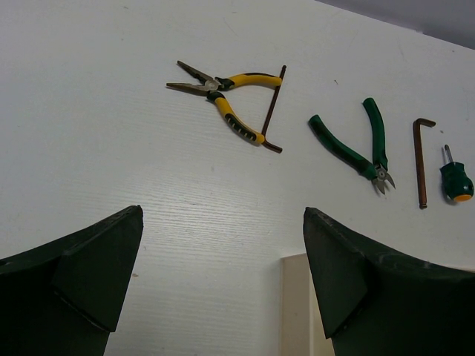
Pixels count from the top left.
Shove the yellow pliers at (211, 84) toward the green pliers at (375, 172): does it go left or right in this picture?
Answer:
right
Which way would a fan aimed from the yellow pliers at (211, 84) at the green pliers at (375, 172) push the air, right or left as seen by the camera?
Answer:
right
